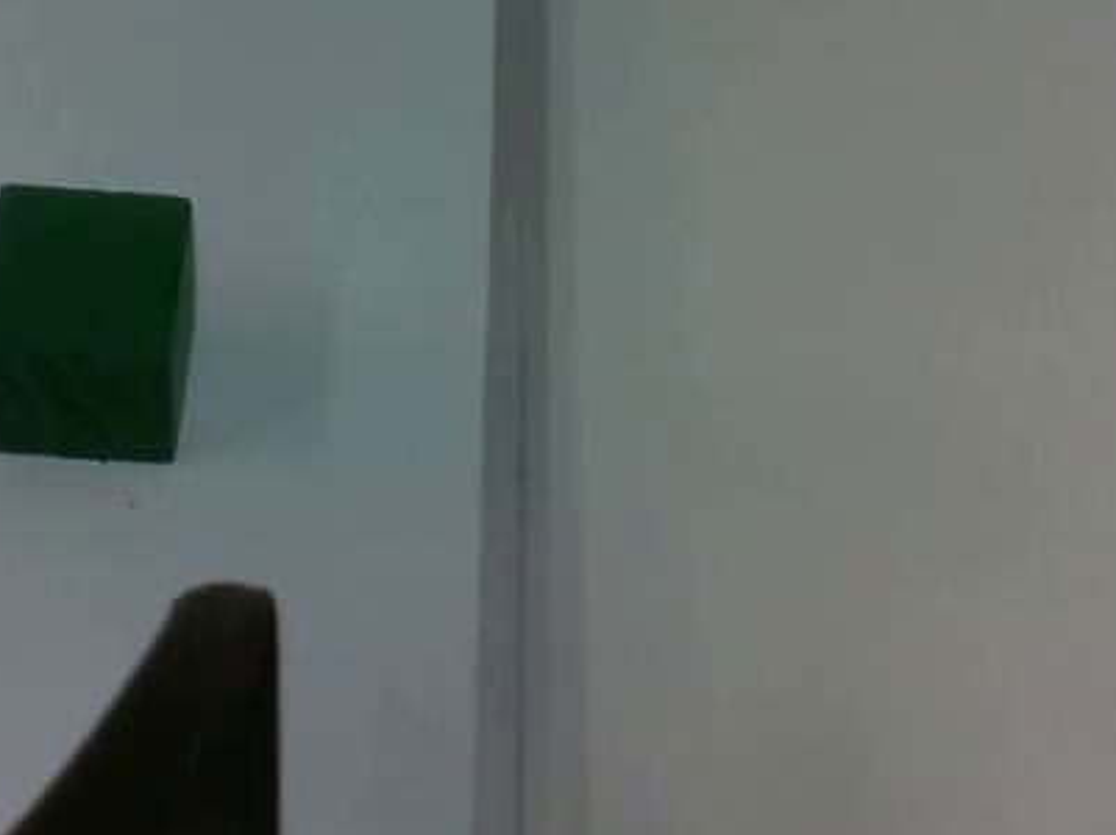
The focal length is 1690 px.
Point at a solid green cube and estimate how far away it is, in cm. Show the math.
Position in the image: (84, 321)
Opposite edges: (70, 458), (89, 189)
Span in the image = sqrt((89 - 70)**2 + (458 - 189)**2) = 270 px
Physical span ~ 6.9 cm
Depth = focal length * physical span / span in the image = 1690 * 6.9 / 270 = 43.2 cm
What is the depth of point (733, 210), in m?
0.500
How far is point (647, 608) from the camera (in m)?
0.413
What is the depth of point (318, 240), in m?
0.484
